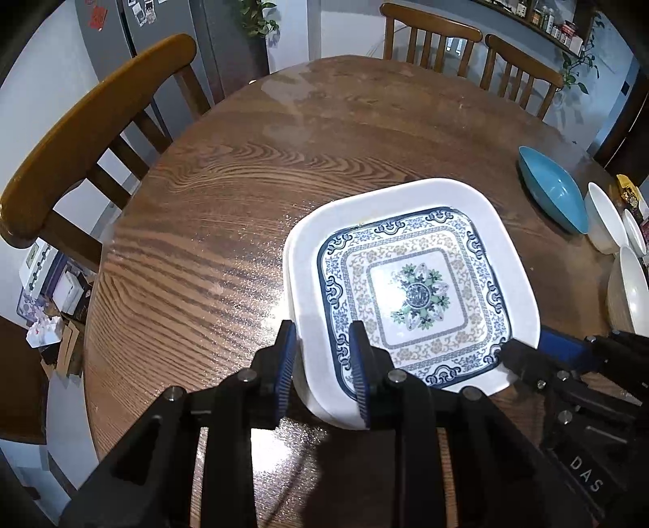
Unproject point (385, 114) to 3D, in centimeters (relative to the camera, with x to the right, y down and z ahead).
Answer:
(7.8, -19.6, 27.6)

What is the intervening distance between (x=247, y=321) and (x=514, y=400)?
21.3 centimetres

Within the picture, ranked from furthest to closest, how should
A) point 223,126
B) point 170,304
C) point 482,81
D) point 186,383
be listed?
1. point 482,81
2. point 223,126
3. point 170,304
4. point 186,383

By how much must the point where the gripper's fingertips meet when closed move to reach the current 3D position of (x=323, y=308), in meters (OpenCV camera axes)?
(-0.001, -0.008, 0.026)

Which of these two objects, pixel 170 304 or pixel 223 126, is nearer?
pixel 170 304

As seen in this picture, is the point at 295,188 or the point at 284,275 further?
the point at 295,188

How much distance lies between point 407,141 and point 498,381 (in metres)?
0.25

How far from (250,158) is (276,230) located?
10.1 cm

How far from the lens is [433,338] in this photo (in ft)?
0.49

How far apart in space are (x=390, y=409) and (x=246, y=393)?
0.160 feet

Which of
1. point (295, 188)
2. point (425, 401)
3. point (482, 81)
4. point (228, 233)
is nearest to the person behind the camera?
point (425, 401)

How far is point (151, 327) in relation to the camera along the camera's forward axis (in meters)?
0.15

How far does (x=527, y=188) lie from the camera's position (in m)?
0.23

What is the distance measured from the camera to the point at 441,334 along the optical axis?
0.15 m

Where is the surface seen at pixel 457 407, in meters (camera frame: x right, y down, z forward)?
(0.045, 0.049, 0.067)

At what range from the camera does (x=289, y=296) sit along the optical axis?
0.509 feet

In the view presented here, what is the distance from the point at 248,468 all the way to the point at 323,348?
9.7 centimetres

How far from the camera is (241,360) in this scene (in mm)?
148

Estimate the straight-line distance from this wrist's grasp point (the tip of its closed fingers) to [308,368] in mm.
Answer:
25

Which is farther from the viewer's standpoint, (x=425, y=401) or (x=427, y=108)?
(x=427, y=108)

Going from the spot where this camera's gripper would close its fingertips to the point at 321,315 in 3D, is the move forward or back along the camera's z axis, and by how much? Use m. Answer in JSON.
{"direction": "forward", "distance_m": 0.023}

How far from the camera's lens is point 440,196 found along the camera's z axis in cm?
18.7

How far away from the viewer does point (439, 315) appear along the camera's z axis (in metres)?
0.15

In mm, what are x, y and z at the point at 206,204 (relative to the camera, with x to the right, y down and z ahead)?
(-111, -56, 207)

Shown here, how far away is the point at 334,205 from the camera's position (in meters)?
0.18

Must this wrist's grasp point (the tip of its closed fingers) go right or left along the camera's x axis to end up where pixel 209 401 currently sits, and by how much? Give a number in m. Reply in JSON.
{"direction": "left", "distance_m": 0.041}

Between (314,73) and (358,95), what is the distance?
0.398ft
